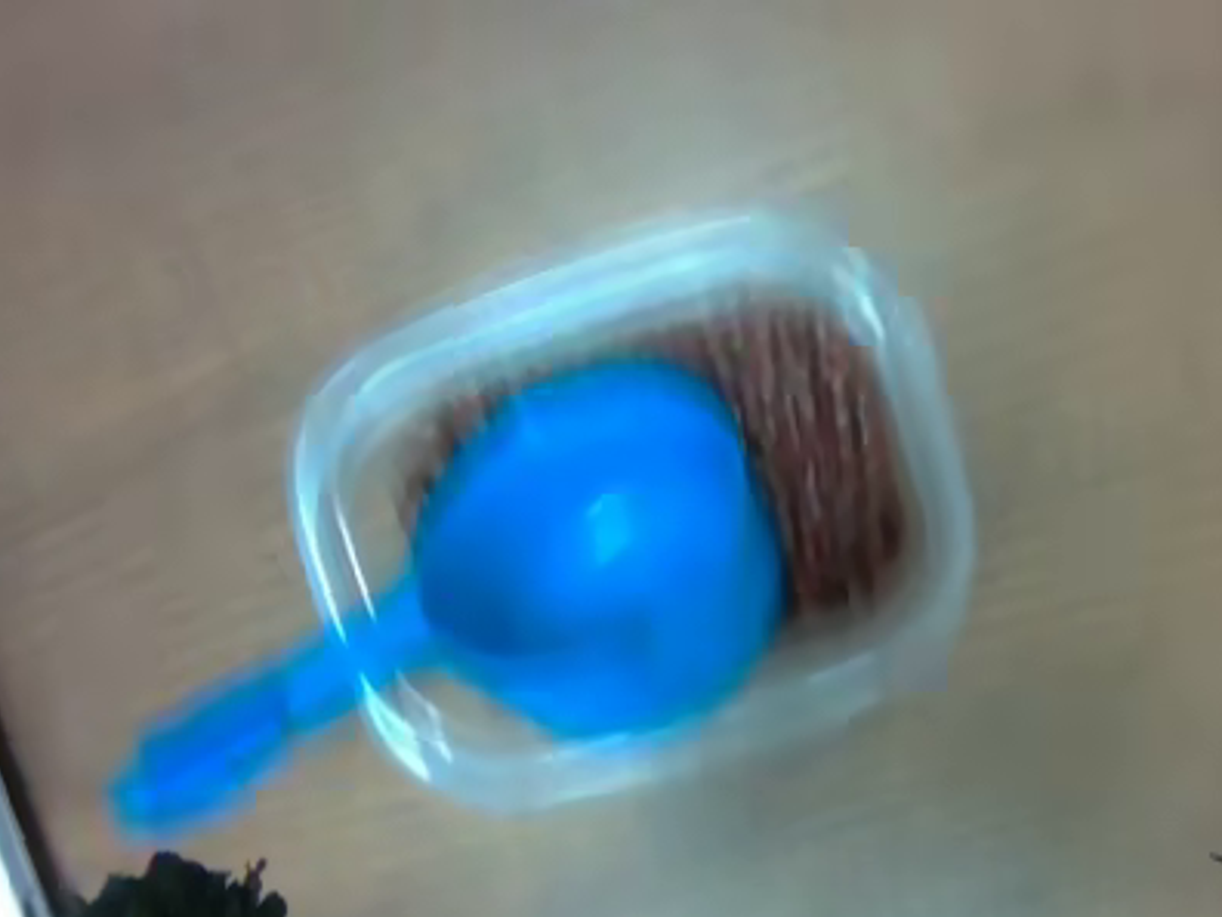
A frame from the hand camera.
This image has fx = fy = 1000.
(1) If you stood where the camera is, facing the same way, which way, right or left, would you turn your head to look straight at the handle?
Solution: left
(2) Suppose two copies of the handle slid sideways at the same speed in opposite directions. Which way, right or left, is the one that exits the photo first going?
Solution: left
